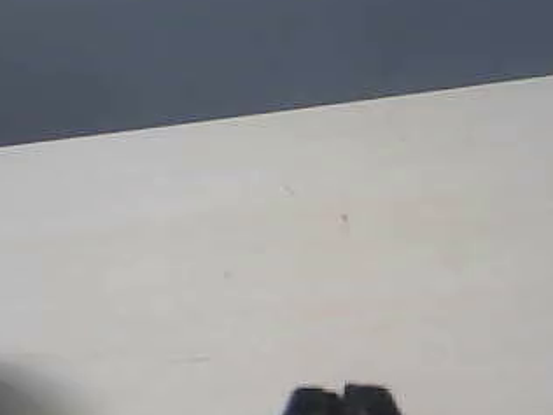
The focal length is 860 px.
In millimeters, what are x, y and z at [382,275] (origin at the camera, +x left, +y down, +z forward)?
(-54, 35, 432)

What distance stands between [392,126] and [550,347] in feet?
0.804

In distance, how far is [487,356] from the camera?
0.365 meters

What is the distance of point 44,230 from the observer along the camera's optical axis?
0.546m

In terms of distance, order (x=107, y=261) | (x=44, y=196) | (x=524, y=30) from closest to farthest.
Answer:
(x=107, y=261), (x=44, y=196), (x=524, y=30)

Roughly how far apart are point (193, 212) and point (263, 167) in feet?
0.202

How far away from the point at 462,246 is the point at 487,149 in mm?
105

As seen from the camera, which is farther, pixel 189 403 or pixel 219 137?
pixel 219 137

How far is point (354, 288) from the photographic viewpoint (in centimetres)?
42.8

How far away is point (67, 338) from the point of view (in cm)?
43.9

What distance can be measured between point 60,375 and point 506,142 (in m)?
0.291

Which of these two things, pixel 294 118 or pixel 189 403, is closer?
pixel 189 403

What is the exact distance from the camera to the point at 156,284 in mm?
467

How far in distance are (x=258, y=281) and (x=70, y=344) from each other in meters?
0.097

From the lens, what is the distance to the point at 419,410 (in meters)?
0.345

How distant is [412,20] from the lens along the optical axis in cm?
87.2

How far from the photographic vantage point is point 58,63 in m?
0.938

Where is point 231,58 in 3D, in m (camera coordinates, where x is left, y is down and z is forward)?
(0.047, -0.157, 0.922)

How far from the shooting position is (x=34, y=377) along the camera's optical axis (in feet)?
1.372

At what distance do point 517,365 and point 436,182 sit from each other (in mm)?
164

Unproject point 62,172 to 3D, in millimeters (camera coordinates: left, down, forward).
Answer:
(147, -24, 611)

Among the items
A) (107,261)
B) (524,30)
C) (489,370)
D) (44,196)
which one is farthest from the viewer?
(524,30)

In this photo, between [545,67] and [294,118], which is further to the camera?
[545,67]
